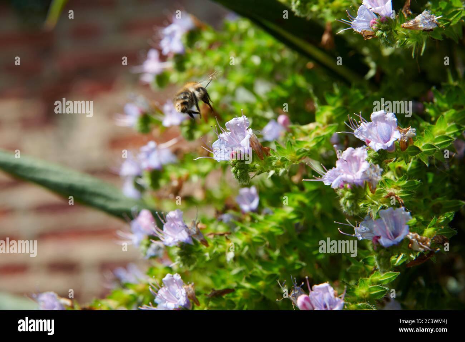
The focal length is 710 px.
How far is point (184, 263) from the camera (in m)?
0.227
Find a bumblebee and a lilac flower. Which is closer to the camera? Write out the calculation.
Bumblebee: pixel (192, 98), depth ≈ 25.2 cm
Lilac flower: pixel (350, 170), depth ≈ 20.4 cm
Compare the depths: 20.4 < 25.2
Closer to the camera: lilac flower
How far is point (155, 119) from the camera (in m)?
0.285
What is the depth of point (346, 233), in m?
0.229
